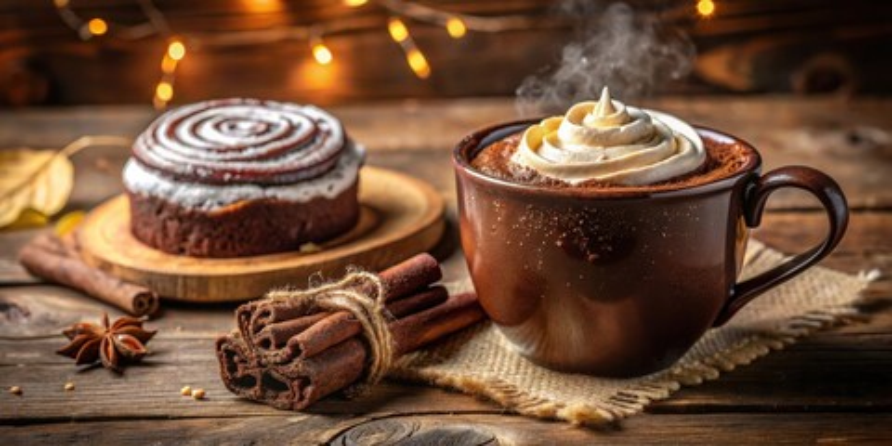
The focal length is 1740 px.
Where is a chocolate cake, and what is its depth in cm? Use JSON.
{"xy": [242, 179], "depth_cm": 66.7}
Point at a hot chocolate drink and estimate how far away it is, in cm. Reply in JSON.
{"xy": [617, 233], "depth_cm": 53.9}
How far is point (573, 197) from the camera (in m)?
0.537
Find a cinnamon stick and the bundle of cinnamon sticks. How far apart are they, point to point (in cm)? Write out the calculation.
Cinnamon stick: pixel (333, 359), depth ≈ 55.7 cm
Bundle of cinnamon sticks: pixel (335, 339), depth ≈ 56.0 cm
Offset across the image ≈ 0.6 cm
Depth offset = 56.0 - 55.7 = 0.3 cm
Distance = √(offset across the image² + depth offset²) = √(0.6² + 0.3²) = 0.7 cm
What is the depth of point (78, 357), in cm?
59.2
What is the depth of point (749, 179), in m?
0.555
